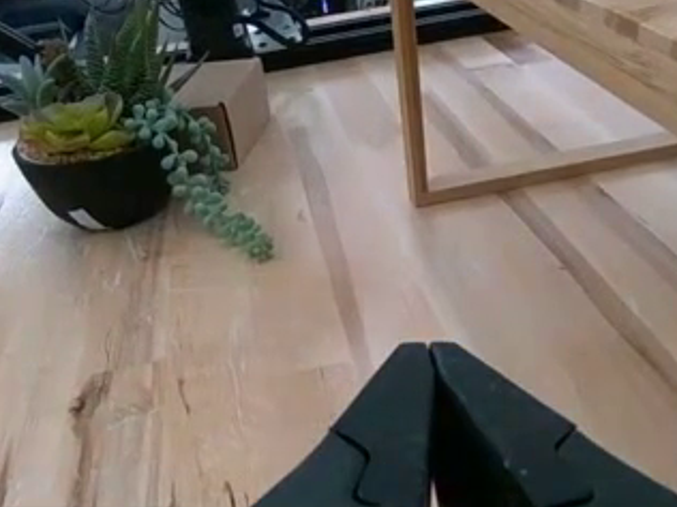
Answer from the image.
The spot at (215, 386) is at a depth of 12.3 inches.
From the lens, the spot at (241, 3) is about 27.2 inches away.
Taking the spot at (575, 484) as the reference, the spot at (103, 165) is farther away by 14.1 inches.
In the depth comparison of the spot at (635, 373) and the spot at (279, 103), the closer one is the spot at (635, 373).
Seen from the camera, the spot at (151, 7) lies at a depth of 17.8 inches.
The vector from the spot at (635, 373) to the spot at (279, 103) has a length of 16.5 inches.
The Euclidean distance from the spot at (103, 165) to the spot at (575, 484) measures 15.7 inches.
